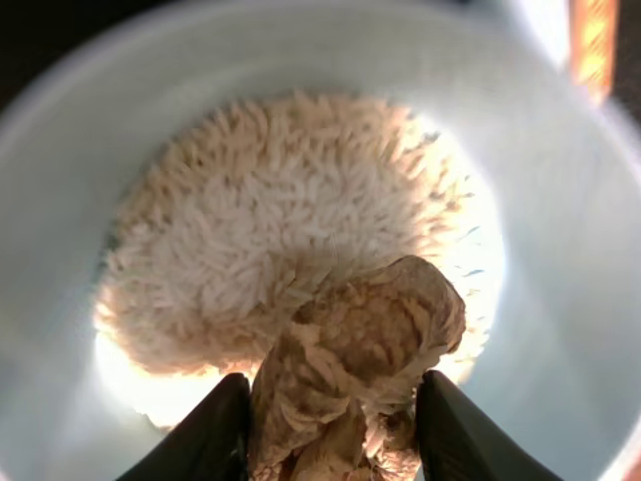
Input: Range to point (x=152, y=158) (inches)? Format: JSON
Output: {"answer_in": 3.8}
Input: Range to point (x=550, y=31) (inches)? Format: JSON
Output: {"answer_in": 3.4}
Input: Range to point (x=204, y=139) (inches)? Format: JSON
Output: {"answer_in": 3.9}
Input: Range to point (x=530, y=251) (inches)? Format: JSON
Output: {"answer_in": 4.0}
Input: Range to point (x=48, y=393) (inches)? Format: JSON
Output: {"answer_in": 3.6}
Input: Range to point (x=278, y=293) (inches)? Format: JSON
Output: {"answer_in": 4.3}
